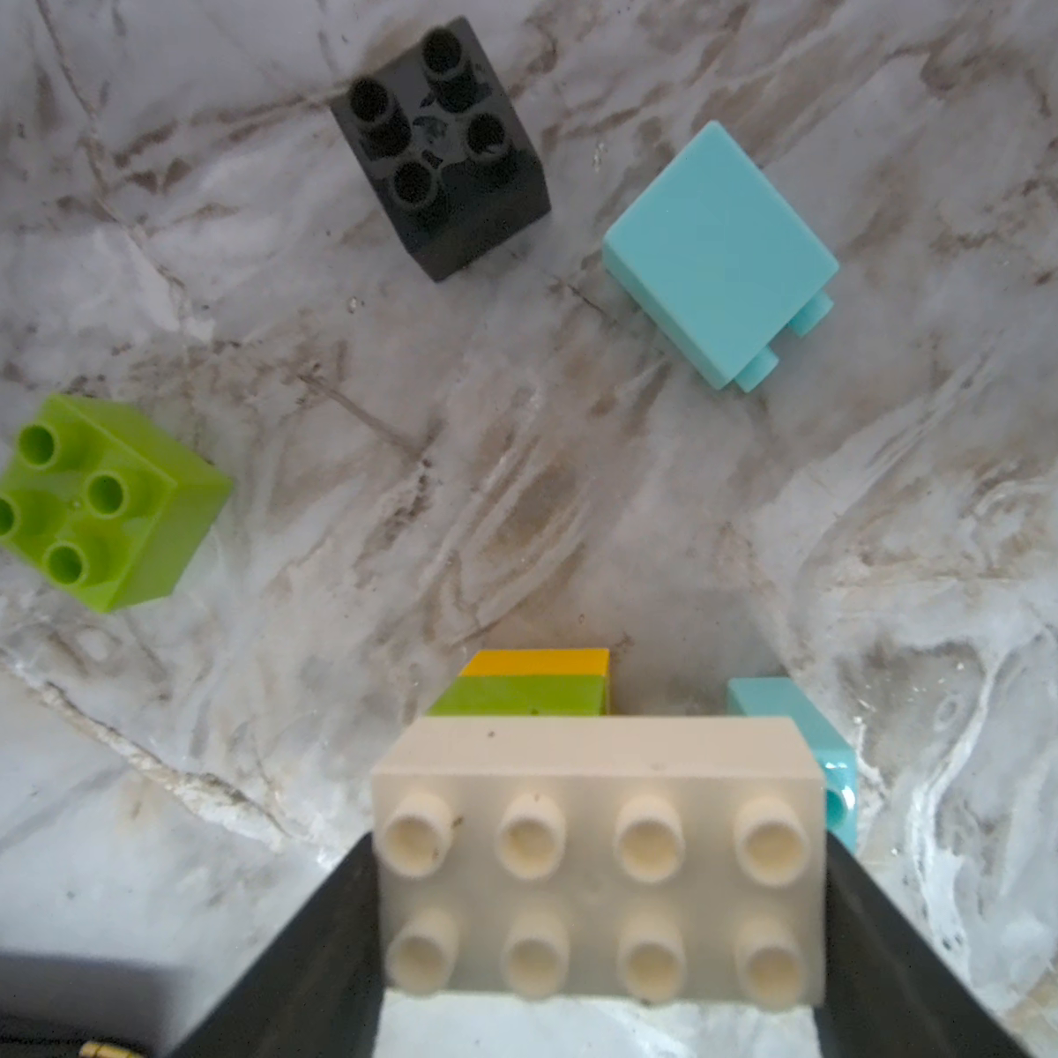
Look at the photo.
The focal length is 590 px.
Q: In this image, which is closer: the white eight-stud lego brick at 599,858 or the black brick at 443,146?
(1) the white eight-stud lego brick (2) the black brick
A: (1)
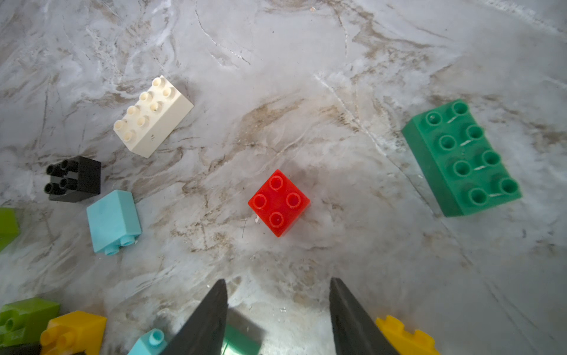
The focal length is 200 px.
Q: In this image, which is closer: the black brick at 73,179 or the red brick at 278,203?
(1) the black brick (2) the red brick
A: (2)
